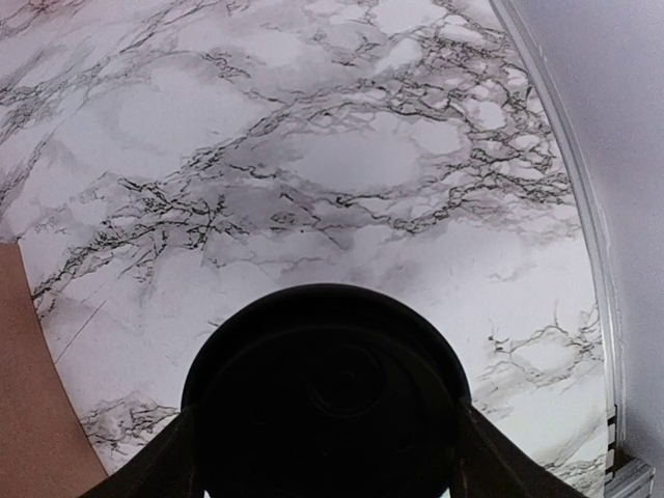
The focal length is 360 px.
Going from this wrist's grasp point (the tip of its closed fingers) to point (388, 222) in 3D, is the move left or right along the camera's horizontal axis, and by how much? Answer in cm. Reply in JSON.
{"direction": "right", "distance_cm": 3.7}

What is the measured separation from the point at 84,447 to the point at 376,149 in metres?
0.290

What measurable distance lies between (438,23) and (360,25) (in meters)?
0.059

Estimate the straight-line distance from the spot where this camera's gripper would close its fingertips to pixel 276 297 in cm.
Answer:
4.0

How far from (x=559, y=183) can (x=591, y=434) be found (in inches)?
7.74

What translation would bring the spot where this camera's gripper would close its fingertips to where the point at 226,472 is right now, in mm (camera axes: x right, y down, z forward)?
(-28, 10, -11)

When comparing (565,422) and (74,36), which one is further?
(74,36)

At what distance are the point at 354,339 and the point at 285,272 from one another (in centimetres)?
12.4

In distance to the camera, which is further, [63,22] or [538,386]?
[63,22]

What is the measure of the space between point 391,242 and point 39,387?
25.4 centimetres

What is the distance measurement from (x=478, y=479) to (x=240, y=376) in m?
0.067

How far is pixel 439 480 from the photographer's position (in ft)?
0.267

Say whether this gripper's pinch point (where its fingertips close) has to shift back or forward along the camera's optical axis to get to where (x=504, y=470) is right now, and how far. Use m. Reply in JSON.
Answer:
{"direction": "back", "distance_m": 0.035}

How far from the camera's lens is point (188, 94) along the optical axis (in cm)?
21.5

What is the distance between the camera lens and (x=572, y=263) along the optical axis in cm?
20.7

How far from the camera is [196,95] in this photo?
21.5cm

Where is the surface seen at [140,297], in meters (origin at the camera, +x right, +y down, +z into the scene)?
(-0.116, 0.033, 0.206)

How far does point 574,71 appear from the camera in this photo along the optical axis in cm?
21.6

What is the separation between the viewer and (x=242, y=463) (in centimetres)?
8.3

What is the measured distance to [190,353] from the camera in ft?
0.668

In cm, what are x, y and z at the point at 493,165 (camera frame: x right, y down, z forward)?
(11.0, -5.2, 21.1)

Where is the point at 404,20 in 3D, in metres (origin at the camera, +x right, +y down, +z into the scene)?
(0.058, -0.163, 0.219)

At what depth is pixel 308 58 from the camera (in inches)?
8.52

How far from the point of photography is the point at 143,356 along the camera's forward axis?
8.00 inches
